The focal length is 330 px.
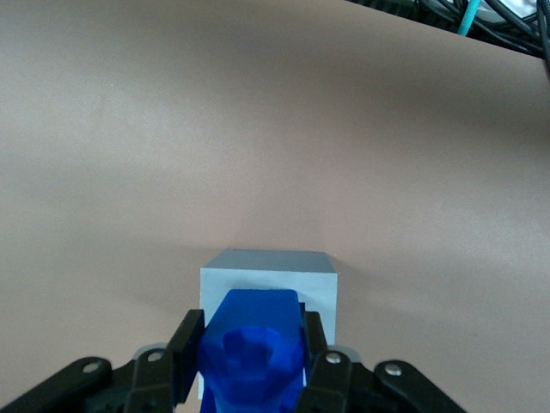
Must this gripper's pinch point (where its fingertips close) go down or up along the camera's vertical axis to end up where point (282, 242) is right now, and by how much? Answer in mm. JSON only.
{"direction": "up", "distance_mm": 22}

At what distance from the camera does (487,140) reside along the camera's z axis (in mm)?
285

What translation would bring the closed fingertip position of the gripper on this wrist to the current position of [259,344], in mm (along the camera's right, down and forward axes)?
(2, 5, -15)

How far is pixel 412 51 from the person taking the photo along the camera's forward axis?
285mm

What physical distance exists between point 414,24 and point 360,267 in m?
0.22

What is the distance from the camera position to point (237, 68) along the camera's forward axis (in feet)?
0.95

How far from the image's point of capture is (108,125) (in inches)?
11.56

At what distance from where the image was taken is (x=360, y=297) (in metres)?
0.29

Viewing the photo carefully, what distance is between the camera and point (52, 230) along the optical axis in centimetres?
29.8

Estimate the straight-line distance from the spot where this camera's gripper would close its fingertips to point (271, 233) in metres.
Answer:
0.14

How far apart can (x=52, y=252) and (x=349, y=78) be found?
1.011ft

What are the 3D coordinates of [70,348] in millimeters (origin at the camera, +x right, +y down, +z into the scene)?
(-192, 130, 301)

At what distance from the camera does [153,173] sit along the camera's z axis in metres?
0.29

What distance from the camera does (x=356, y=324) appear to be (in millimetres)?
294

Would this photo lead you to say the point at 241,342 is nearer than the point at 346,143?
Yes

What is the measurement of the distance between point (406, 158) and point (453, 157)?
0.133ft

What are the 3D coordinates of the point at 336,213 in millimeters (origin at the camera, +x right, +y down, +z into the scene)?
(50, 6, 291)

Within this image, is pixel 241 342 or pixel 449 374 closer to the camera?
pixel 241 342

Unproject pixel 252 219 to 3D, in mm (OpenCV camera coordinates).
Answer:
(-24, 11, 293)

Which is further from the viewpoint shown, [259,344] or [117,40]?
[117,40]

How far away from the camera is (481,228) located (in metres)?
0.29

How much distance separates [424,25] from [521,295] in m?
0.25

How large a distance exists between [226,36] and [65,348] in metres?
0.32

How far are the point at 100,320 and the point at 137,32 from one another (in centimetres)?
26.1

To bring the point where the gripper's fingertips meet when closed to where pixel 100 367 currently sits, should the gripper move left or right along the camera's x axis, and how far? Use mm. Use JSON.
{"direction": "left", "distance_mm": 45}
